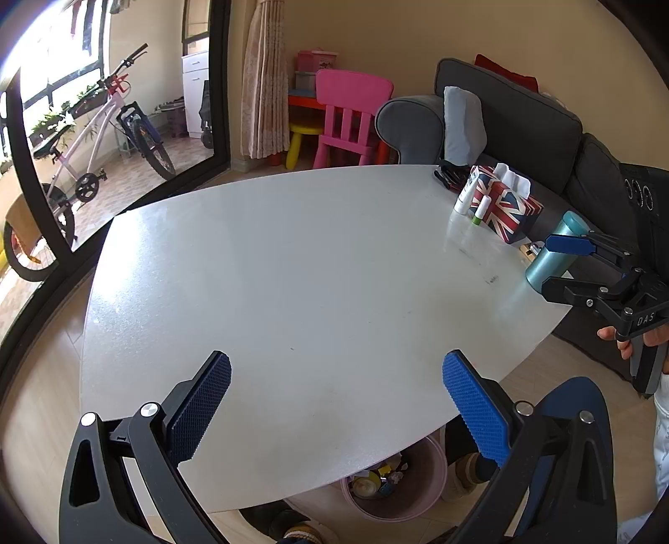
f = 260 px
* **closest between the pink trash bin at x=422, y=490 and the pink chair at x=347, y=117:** The pink trash bin.
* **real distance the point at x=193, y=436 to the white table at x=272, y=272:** 28.0 centimetres.
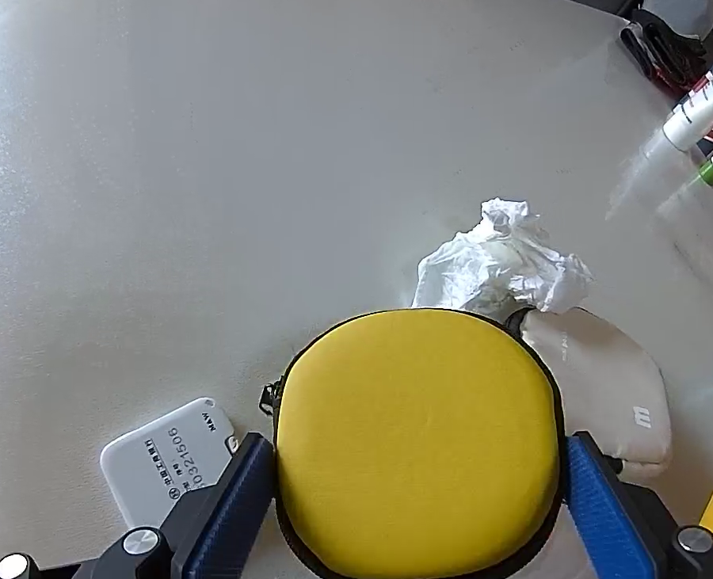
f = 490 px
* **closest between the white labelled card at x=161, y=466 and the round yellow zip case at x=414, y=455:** The round yellow zip case.
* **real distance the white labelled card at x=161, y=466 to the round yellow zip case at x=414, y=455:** 8.6 centimetres.
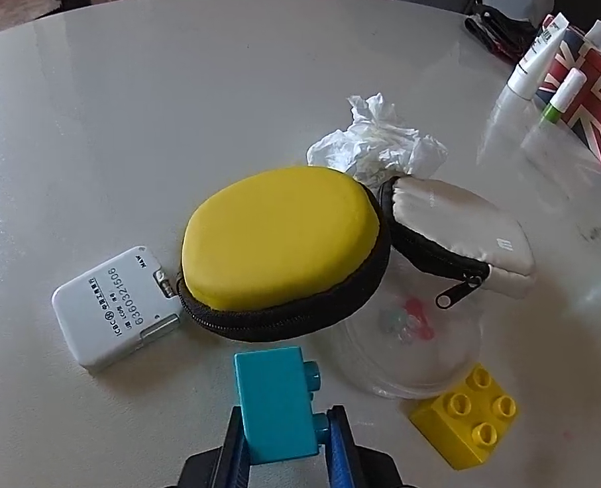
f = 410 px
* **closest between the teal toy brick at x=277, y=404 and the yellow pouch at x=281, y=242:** The teal toy brick.
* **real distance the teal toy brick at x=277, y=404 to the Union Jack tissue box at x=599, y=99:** 44.5 centimetres.
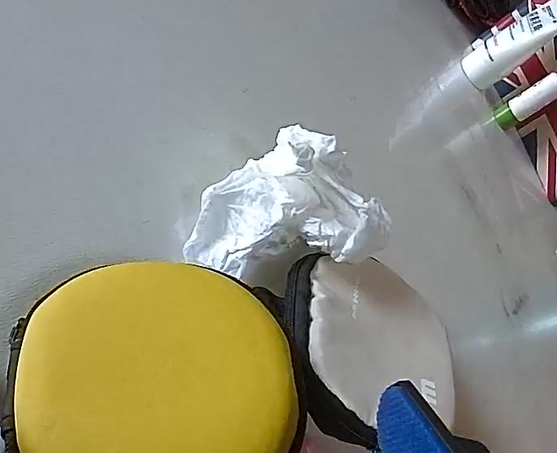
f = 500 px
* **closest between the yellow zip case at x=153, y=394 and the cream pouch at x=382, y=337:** The yellow zip case.
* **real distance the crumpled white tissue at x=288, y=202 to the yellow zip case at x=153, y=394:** 8.6 centimetres.
